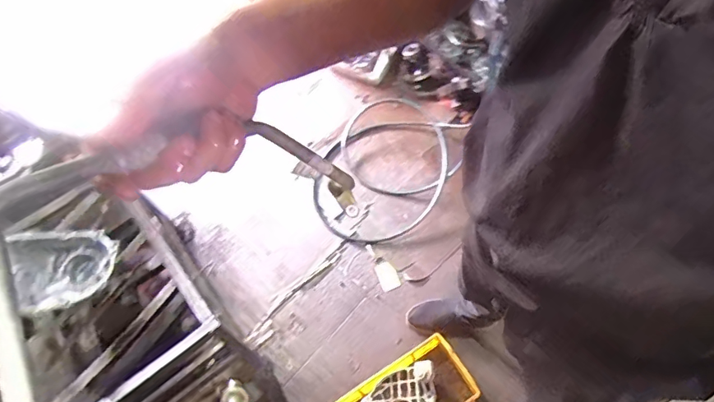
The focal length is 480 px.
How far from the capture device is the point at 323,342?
53.84 inches

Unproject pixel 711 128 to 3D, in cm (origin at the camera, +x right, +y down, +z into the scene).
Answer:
(15.1, -3.1, 18.6)

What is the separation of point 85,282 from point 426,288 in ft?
2.749

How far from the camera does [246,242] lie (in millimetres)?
1530

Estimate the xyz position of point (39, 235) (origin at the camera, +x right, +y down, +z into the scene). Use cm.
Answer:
(-74.8, 9.0, 129.6)

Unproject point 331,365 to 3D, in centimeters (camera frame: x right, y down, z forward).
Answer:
(-6.4, 45.5, 132.8)

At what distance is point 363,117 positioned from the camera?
5.510 ft

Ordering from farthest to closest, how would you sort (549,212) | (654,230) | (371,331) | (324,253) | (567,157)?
(324,253) > (371,331) > (549,212) > (567,157) > (654,230)

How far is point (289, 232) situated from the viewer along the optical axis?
1582 mm

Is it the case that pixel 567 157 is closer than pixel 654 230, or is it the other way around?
pixel 654 230

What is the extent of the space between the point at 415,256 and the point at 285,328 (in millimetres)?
426

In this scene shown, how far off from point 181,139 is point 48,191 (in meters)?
1.604

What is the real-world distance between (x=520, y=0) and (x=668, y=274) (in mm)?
185

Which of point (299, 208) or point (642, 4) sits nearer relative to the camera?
point (642, 4)

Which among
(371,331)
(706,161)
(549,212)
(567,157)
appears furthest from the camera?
(371,331)

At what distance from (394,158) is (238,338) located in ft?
2.397

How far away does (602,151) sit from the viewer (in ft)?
0.837

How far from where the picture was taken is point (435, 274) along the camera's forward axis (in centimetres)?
137.3

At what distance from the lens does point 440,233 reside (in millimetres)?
1445

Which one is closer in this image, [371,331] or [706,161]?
[706,161]

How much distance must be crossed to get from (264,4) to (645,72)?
0.293 metres

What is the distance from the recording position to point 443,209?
58.40 inches

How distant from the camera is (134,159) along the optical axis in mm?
330
